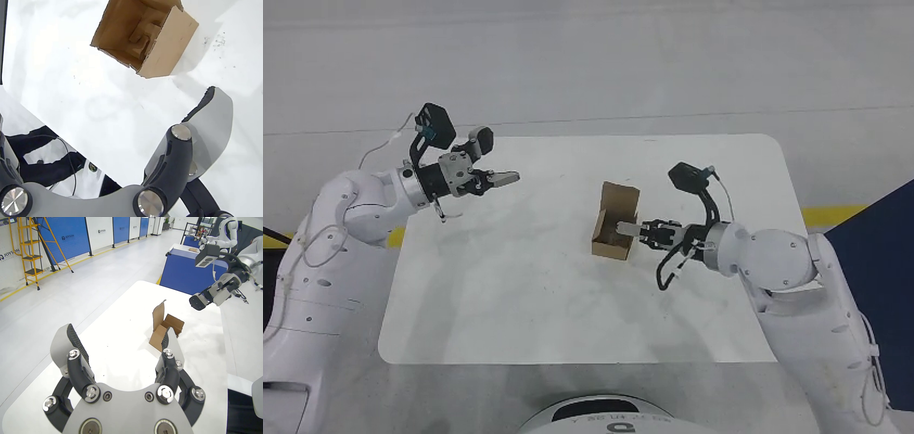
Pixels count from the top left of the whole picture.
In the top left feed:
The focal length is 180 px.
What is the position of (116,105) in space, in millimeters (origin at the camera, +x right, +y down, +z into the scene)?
(-31, -4, 334)

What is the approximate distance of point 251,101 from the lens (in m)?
0.238

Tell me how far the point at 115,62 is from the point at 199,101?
146 millimetres

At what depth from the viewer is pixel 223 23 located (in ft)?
0.758

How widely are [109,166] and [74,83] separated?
180mm

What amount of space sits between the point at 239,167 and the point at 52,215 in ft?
0.839

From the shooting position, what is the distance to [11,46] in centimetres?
47.8

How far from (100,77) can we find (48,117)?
208 millimetres

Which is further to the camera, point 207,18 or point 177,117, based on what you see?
point 177,117

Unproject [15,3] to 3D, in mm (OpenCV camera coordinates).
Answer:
(-332, -297, 428)

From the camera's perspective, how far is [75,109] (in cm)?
38.8

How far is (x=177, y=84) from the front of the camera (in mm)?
274

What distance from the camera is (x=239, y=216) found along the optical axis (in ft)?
0.885

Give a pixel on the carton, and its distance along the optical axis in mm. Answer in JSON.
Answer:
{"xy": [142, 35], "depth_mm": 264}

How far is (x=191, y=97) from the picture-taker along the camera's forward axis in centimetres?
26.9

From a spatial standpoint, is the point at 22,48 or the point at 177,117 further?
the point at 22,48

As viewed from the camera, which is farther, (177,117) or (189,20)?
(177,117)

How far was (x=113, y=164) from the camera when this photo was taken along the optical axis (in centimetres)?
36.2
